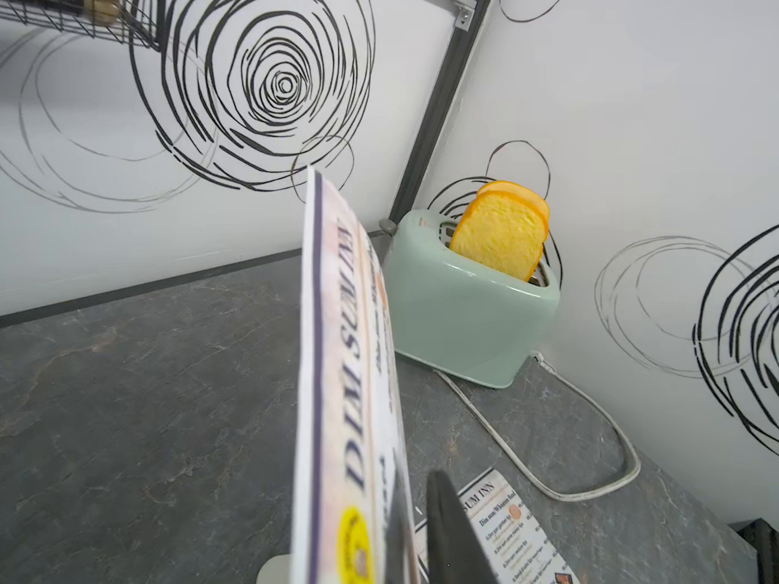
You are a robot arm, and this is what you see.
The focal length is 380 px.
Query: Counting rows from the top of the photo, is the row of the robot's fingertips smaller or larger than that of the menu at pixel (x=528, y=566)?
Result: Smaller.
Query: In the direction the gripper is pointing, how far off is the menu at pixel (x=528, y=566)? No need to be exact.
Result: Around 15 centimetres.
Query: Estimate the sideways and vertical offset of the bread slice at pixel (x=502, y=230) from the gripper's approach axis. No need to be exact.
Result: 12 centimetres to the right, 8 centimetres down.
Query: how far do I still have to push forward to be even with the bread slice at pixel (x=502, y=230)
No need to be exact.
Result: Around 36 centimetres.
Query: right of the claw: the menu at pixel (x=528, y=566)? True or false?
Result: True.
